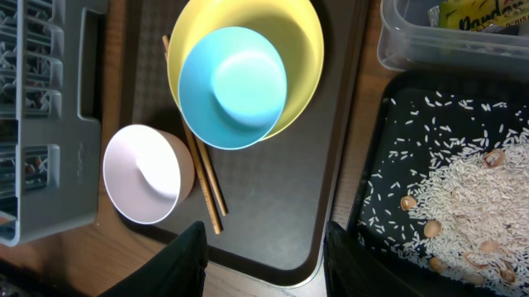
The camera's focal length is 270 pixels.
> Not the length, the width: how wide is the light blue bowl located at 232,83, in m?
0.114
